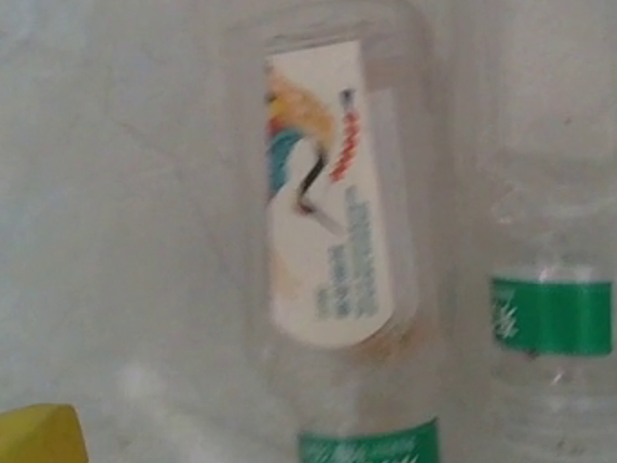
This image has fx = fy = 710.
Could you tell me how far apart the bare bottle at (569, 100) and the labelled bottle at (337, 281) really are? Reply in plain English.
A straight line from the bare bottle at (569, 100) to the labelled bottle at (337, 281) would be 7.3 cm long.

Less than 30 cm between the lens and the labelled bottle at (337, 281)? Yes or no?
yes

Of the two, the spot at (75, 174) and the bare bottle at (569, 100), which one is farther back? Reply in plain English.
In this photo, of the spot at (75, 174) and the bare bottle at (569, 100), the more distant one is the spot at (75, 174).

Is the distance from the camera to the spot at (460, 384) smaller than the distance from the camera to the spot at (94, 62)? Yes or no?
yes

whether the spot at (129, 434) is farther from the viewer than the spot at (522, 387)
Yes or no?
yes

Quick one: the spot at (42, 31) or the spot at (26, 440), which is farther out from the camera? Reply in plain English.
Looking at the spot at (26, 440) and the spot at (42, 31), the one further back is the spot at (42, 31).

